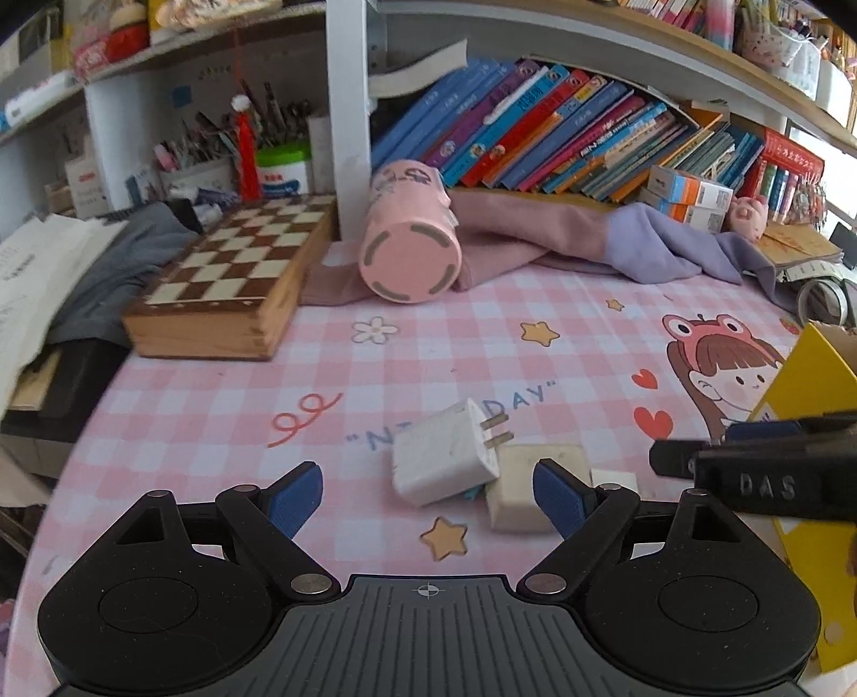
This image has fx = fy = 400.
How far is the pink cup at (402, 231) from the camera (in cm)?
32.8
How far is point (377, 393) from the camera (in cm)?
28.2
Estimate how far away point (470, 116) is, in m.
0.441
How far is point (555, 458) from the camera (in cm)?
21.0
